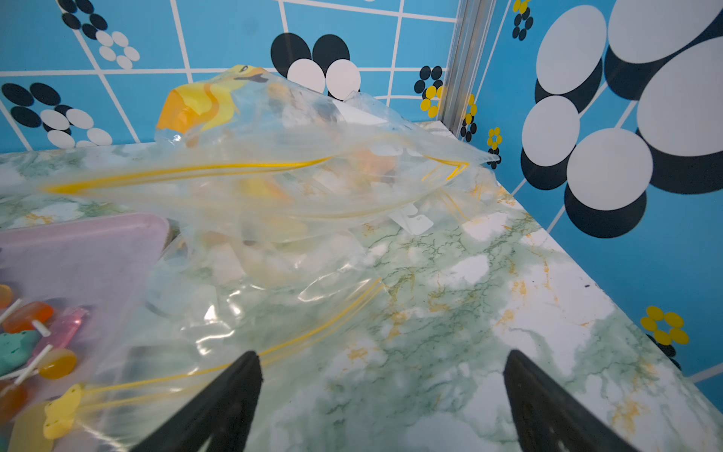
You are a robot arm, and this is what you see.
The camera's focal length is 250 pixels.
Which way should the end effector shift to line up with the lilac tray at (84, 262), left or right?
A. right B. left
B. left
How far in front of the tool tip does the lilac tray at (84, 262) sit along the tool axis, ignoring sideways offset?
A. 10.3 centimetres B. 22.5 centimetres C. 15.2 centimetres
A. 10.3 centimetres
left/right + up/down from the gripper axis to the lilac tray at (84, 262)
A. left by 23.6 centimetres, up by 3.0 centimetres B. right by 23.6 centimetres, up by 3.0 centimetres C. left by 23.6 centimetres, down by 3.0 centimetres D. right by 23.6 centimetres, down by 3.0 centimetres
C. left by 23.6 centimetres, down by 3.0 centimetres
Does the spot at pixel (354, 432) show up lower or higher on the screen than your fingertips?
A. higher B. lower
B. lower
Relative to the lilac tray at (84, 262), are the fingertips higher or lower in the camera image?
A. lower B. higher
A. lower
